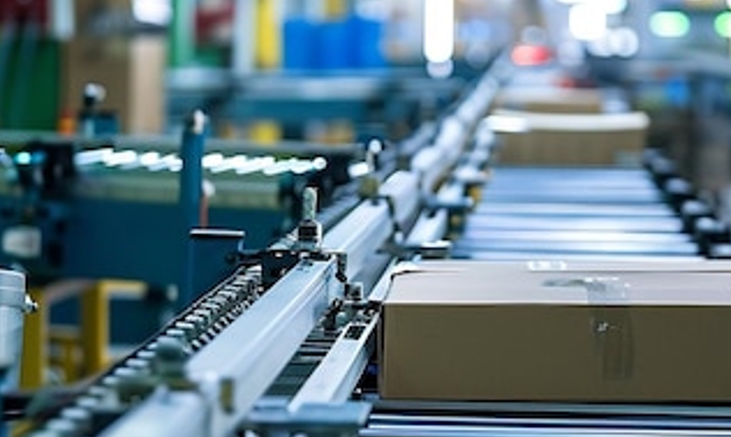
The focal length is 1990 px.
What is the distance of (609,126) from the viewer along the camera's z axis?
6.18 metres

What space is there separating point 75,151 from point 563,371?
2032mm

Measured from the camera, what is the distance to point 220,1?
14.3 meters

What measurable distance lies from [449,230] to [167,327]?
1.72 m

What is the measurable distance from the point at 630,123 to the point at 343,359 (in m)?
4.00

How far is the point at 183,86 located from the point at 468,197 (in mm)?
6648

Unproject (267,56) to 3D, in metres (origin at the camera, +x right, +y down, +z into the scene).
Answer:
(-0.83, -1.36, 16.75)

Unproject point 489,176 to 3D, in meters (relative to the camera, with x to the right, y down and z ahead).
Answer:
(0.33, -0.11, 5.21)

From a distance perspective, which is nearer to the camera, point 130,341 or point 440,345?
point 440,345

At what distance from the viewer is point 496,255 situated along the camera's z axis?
11.4 feet

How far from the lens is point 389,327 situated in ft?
7.92

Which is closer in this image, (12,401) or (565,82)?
(12,401)

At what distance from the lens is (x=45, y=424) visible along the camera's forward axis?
1.79 m

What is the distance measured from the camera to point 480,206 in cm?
449

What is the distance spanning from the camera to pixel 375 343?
2.53 metres

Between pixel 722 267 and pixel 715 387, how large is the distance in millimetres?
508

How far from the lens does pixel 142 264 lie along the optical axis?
422 centimetres

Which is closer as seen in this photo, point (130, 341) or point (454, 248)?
point (454, 248)

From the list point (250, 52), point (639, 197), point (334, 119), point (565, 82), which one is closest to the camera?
point (639, 197)

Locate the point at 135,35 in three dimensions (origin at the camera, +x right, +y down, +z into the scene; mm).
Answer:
(-994, -790, 8630)

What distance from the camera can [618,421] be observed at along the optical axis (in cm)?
239

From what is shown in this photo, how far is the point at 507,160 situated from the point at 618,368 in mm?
3758

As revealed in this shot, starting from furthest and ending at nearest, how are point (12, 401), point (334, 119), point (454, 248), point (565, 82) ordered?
point (565, 82), point (334, 119), point (454, 248), point (12, 401)
